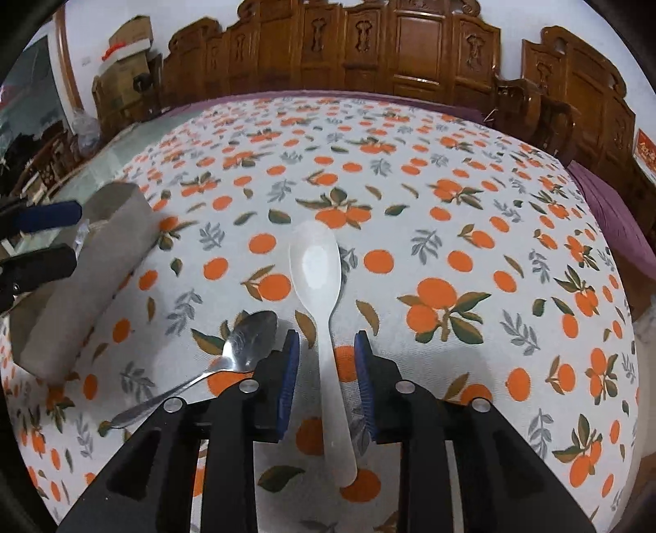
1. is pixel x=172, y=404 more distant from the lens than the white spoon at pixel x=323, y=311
No.
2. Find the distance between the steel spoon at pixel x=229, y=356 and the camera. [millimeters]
About 128 mm.
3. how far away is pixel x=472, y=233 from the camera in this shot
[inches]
About 7.2 in.
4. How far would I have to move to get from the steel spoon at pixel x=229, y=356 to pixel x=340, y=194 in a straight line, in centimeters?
About 16.3 cm.
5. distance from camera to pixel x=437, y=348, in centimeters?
About 13.0 cm.
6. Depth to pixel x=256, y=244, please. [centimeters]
About 18.7 cm.
